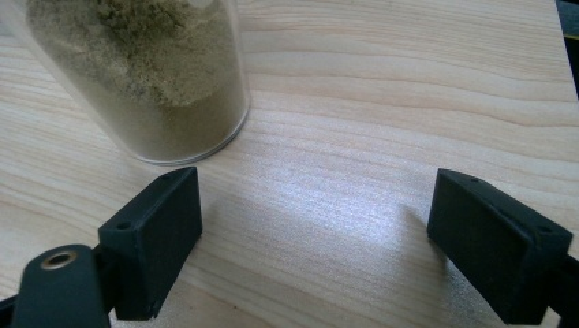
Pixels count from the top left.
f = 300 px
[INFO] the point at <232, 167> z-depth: 15.6 centimeters
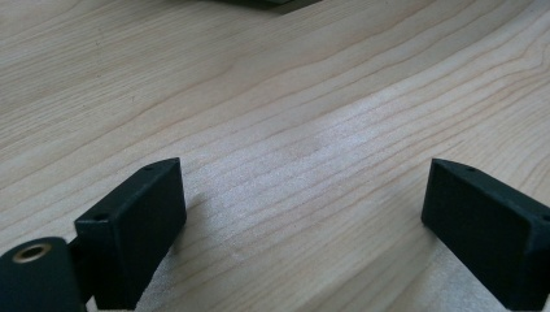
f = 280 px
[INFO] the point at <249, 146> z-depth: 15.2 centimeters
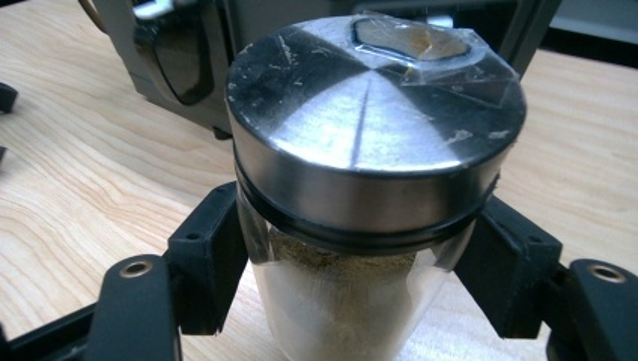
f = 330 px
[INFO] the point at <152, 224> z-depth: 13.8 centimeters
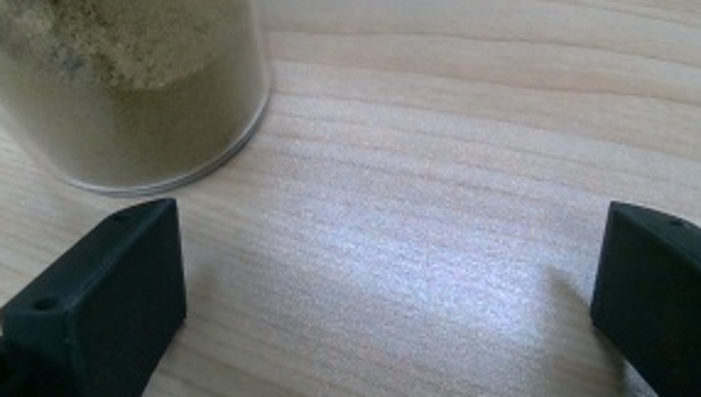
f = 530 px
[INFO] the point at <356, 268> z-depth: 14.5 centimeters
